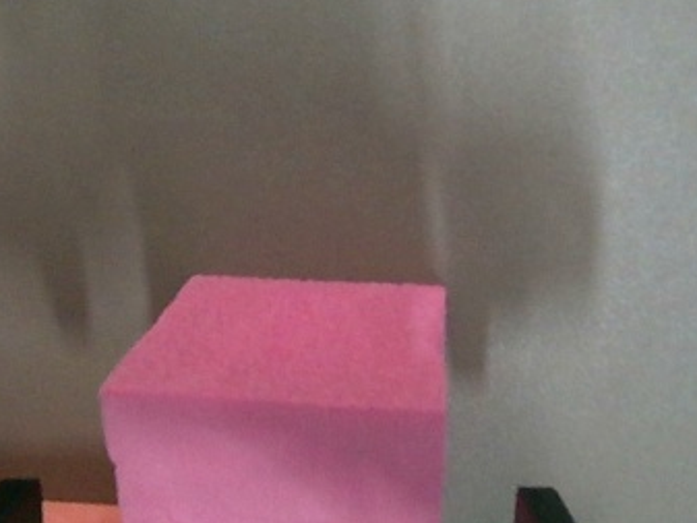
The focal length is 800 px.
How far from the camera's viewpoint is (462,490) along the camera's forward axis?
200 millimetres

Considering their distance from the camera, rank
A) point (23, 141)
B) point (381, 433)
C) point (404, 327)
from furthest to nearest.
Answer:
point (23, 141)
point (404, 327)
point (381, 433)

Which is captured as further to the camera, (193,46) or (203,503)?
(193,46)

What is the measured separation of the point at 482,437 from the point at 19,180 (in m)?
0.126

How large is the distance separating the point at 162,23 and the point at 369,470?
104 mm

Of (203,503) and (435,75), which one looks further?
(435,75)

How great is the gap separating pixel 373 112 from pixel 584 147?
4.5 centimetres

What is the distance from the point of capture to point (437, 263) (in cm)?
18.2

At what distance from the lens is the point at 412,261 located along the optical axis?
182 mm

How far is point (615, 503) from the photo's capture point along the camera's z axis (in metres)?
0.197

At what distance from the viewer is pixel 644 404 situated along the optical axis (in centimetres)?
18.8

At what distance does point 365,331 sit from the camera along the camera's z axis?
0.159 meters

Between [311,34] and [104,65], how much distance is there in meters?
0.047

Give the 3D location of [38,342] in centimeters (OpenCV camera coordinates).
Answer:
(-7.8, 2.0, 20.0)

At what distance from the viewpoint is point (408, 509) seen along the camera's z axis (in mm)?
135

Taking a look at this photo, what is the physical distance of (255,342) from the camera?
15.3 cm

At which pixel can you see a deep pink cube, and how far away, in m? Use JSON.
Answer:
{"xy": [280, 493], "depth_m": 0.136}

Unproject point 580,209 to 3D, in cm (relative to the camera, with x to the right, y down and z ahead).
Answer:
(5.0, -1.1, 17.5)
